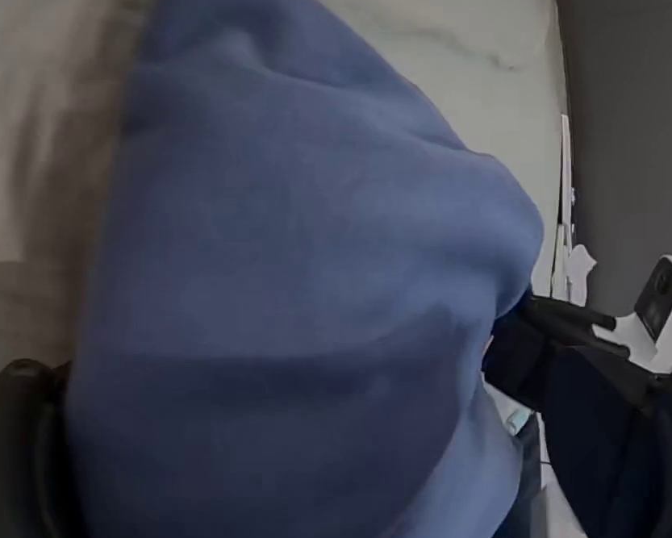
measured distance point (600, 210) to point (517, 164) (millimeters) = 520
point (647, 215) vs point (430, 56) nearer camera = point (430, 56)
Euclidean distance point (436, 51) to point (651, 268) (millimeters) = 751
point (436, 51)-point (651, 268) closer to camera = point (436, 51)
larger camera distance point (582, 249) or point (517, 164) = point (582, 249)
point (582, 249) distance from point (647, 215) (millimeters) = 146
point (600, 210) z distance from camera (millimeters) = 802
